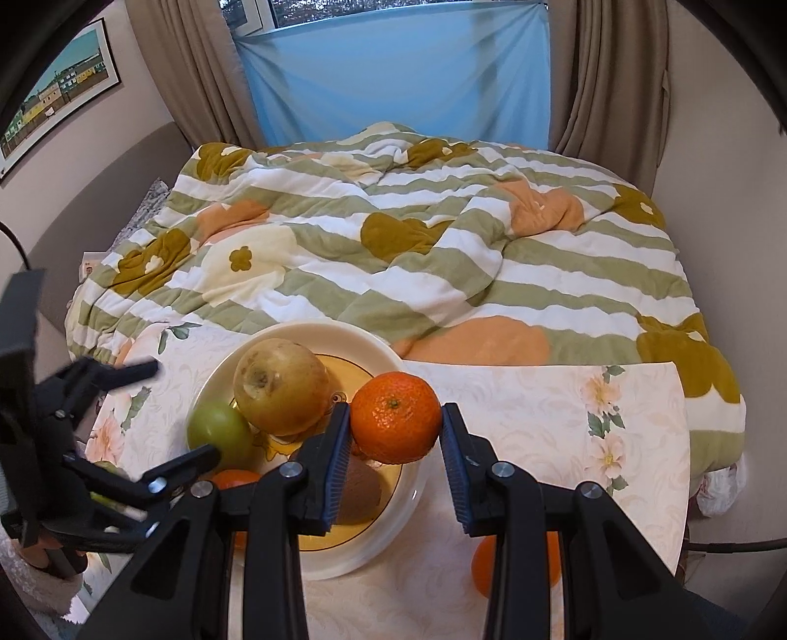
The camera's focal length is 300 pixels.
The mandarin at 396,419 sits 10.0 cm from the camera.
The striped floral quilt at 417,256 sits 49.8 cm from the camera.
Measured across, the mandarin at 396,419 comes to 3.3 cm.
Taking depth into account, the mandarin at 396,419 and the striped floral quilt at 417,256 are 43.2 cm apart.
